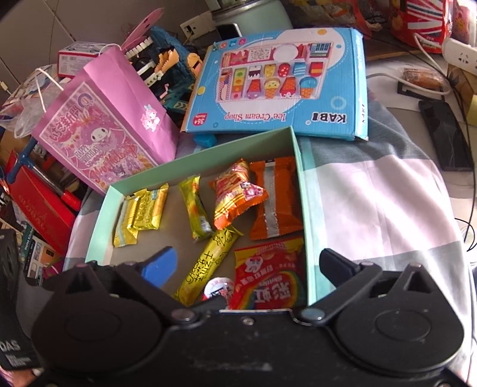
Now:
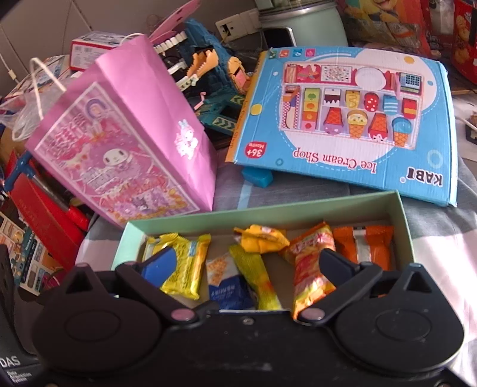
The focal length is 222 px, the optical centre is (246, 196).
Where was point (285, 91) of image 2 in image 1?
[221, 74]
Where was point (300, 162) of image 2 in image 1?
[229, 122]
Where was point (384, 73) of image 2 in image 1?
[297, 47]
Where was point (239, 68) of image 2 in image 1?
[198, 61]
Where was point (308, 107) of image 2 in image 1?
[236, 82]
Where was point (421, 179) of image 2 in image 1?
[325, 119]
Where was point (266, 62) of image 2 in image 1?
[210, 54]
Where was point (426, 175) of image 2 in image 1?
[330, 116]
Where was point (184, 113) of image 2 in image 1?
[149, 100]
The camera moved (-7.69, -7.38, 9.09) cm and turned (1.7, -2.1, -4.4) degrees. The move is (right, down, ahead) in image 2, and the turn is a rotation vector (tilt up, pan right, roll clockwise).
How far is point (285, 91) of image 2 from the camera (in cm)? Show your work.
Match in image 1: (221, 74)
Lens distortion: too large to triangulate
Estimated depth: about 31.0 cm
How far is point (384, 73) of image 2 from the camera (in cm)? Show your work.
Match in image 1: (297, 47)
Lens distortion: too large to triangulate
Estimated depth: about 24.2 cm
